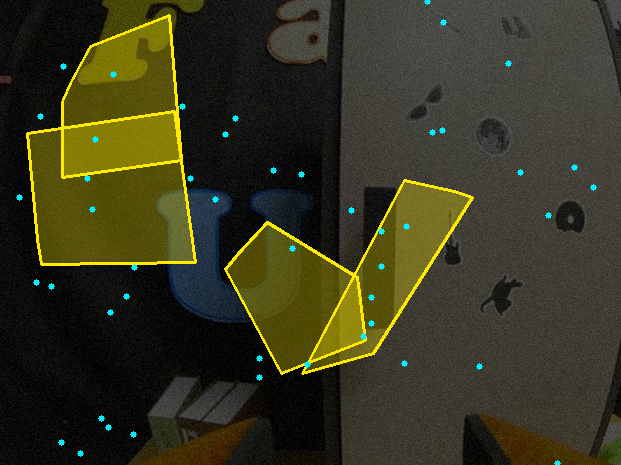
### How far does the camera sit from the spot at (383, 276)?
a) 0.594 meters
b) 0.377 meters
b)

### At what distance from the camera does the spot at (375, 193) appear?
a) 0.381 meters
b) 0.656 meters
a)

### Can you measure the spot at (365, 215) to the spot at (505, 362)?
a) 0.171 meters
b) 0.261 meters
b)

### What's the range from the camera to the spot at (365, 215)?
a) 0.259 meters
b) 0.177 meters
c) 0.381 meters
c)

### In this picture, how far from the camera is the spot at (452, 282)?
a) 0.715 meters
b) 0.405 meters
b)

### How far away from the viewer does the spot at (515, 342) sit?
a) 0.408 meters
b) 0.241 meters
a)

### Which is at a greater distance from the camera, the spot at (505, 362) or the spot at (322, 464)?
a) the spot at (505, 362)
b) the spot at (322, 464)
b)

